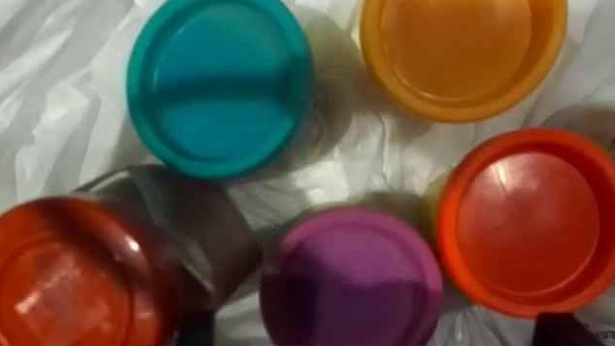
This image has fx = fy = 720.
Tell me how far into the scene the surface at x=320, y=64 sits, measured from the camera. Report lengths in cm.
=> around 23.8cm
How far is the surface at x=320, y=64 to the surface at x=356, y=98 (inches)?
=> around 0.6in
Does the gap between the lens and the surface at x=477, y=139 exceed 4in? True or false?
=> true
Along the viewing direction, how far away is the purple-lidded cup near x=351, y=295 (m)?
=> around 0.198m
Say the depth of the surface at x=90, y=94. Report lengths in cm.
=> around 21.2cm
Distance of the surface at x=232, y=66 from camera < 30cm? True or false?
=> true
